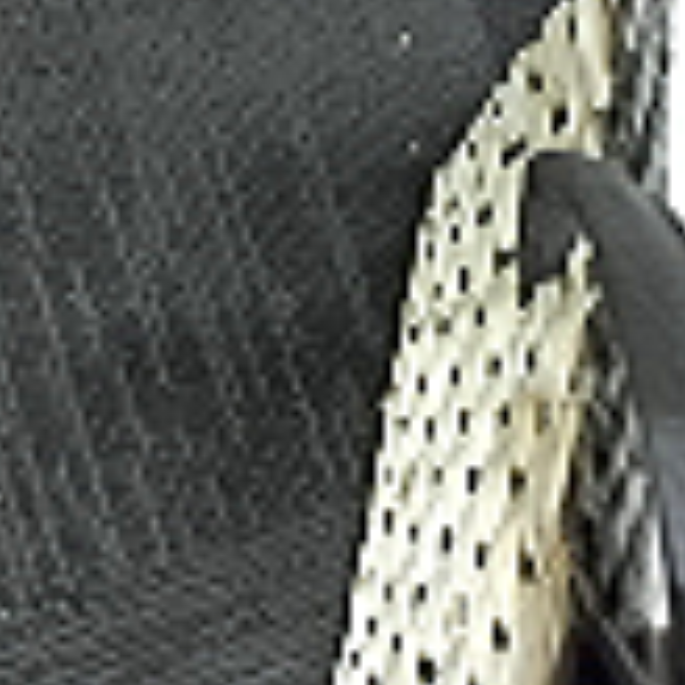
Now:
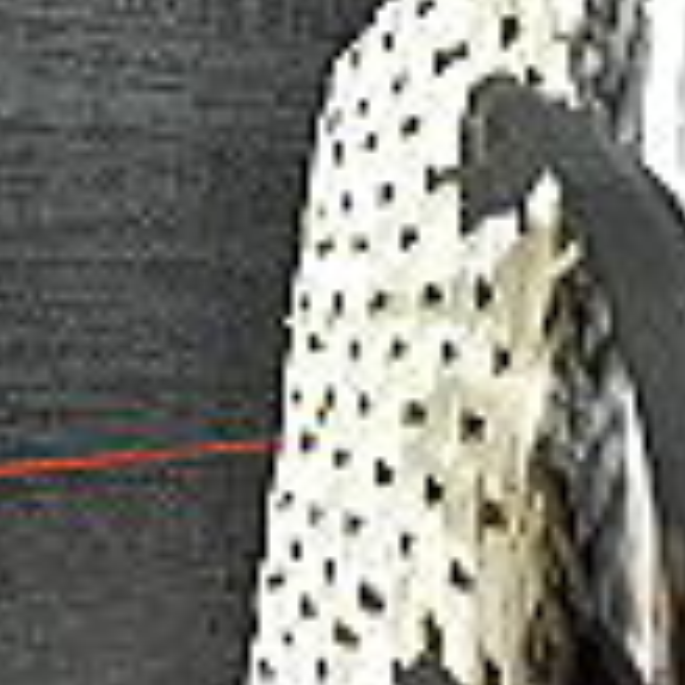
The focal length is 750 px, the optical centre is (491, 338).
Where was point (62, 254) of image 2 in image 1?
out of view
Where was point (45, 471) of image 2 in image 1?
out of view
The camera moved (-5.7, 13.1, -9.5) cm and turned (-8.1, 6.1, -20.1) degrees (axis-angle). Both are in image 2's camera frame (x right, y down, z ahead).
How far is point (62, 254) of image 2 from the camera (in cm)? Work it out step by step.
Match in image 1: out of view, so can't triangulate
Depth by eye ≈ 32.0 cm
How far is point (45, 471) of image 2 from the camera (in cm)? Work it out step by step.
Match in image 1: out of view, so can't triangulate
Depth by eye ≈ 32.4 cm
